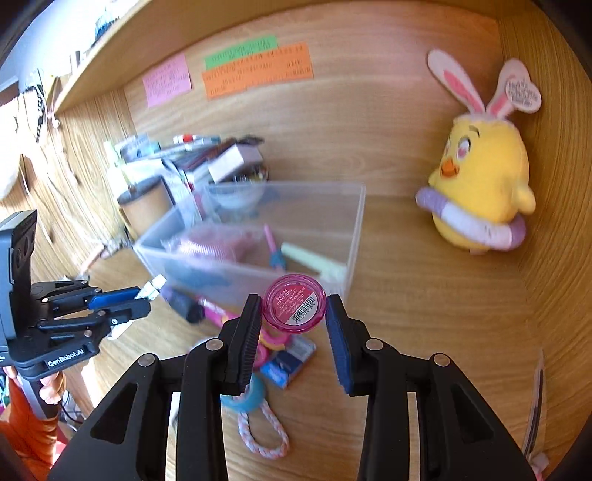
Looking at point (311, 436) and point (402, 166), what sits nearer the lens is point (311, 436).
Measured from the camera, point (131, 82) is 0.345m away.
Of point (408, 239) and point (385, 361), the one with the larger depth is point (408, 239).
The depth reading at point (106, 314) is 0.133m.
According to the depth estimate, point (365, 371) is 0.064m from the camera.
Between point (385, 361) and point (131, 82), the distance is 0.672m.
